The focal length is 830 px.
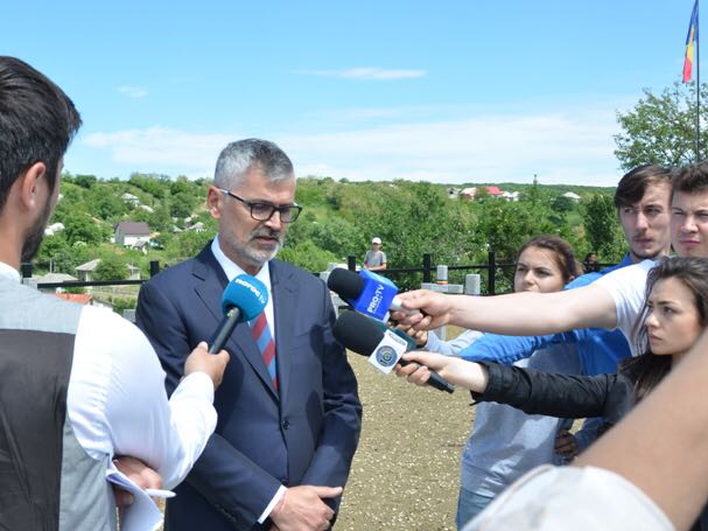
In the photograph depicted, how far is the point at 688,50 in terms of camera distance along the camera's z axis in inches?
831

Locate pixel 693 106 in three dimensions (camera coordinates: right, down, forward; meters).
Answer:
(11.77, -5.51, 29.76)

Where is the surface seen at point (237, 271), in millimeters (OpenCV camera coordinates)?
(-444, 22, 3112)

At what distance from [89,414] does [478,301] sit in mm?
1424

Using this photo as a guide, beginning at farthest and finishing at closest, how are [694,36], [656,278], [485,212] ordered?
1. [485,212]
2. [694,36]
3. [656,278]

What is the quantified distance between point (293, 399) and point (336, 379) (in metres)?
0.31

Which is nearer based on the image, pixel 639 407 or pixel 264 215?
pixel 639 407

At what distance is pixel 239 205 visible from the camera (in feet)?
10.2

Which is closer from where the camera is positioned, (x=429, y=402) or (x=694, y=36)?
(x=429, y=402)

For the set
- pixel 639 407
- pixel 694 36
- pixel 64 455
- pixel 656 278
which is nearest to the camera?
pixel 639 407

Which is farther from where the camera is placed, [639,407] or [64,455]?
[64,455]

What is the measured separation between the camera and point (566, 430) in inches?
133

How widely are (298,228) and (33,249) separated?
5767cm

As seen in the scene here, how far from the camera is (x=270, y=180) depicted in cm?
313

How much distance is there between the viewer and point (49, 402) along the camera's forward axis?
5.06 feet

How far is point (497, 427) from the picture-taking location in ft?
11.2

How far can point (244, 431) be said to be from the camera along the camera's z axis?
2.89 m

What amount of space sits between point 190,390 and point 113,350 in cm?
59

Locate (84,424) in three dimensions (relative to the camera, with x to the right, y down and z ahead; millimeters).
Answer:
(-532, 313, 1593)

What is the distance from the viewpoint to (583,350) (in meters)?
3.38

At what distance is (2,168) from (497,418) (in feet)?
7.70

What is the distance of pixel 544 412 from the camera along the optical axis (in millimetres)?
2846

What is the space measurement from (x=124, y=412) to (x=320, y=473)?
1478 mm
